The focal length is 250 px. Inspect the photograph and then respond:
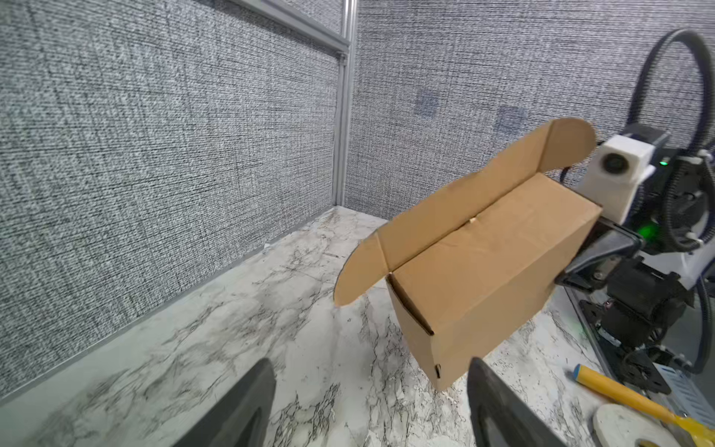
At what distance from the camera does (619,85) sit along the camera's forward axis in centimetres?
59.7

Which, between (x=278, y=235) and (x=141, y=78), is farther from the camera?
(x=278, y=235)

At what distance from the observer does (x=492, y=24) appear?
2.127ft

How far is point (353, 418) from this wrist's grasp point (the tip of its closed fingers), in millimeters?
275

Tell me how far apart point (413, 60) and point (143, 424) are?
90.0cm

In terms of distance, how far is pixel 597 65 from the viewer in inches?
23.65

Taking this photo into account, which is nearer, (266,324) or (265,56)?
(266,324)

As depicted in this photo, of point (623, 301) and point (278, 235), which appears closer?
point (623, 301)

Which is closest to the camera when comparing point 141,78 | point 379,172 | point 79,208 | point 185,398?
point 185,398

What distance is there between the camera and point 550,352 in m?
0.440

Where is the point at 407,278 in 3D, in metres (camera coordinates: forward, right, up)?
(0.174, 0.028, -0.032)

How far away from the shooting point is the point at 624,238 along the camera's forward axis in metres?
0.236

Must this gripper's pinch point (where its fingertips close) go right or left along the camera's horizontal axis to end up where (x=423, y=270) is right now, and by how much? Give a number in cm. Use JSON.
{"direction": "right", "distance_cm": 4.0}

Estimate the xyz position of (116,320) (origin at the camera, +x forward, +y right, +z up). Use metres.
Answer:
(0.394, -0.398, -0.134)

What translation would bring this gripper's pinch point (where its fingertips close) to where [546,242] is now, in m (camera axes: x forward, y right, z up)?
(0.073, 0.120, 0.043)

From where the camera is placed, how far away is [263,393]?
0.276 feet

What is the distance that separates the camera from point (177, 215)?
1.488 ft

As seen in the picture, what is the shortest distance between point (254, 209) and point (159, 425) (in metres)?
0.423

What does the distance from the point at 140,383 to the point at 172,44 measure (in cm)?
45.3

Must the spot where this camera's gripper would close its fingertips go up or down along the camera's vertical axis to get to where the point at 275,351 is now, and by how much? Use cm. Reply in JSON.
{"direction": "down", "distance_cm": 12.1}

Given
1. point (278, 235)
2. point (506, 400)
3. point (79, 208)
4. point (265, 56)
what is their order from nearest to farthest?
1. point (506, 400)
2. point (79, 208)
3. point (265, 56)
4. point (278, 235)

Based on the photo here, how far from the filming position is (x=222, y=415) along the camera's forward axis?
0.214ft

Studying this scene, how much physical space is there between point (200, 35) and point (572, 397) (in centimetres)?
79.1

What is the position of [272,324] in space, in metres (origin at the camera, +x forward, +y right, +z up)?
(0.419, -0.161, -0.149)

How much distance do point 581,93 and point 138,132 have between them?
3.058ft

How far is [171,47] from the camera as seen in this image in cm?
38.4

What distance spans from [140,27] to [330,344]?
1.658 feet
